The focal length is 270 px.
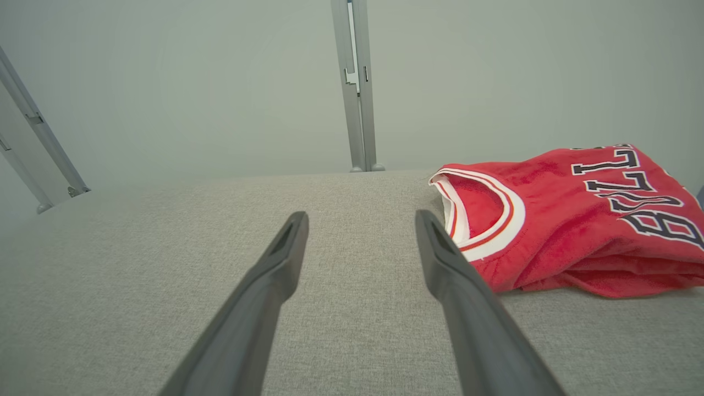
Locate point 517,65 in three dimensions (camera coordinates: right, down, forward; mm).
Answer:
(332, -265, 541)

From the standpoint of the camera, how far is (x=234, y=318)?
0.212ft

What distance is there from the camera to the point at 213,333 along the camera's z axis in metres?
0.061

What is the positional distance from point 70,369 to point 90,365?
0.016 meters

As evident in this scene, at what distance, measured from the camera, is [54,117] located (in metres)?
0.682

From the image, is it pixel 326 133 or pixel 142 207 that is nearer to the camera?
pixel 142 207

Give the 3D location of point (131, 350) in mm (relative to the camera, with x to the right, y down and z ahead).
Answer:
(-178, 124, 210)

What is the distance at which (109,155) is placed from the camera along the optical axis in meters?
0.733

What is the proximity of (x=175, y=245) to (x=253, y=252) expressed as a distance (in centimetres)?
10.7

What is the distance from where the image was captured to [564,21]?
49.0 cm

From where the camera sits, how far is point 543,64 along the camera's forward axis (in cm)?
53.3

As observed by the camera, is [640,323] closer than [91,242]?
Yes

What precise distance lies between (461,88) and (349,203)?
0.401m

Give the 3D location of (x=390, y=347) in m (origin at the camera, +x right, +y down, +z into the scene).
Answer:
(0.027, 0.110, 0.196)

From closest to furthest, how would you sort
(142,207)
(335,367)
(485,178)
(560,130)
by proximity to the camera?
1. (335,367)
2. (485,178)
3. (142,207)
4. (560,130)

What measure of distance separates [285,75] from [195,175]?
388 mm

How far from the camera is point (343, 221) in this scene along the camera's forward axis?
1.059 feet

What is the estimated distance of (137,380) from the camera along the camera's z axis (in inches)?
7.45

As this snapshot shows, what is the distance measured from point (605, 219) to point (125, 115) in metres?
0.918

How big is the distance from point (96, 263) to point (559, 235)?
46.9cm

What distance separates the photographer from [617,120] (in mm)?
560

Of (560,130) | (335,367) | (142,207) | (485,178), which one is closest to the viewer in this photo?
(335,367)

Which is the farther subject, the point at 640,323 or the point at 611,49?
the point at 611,49
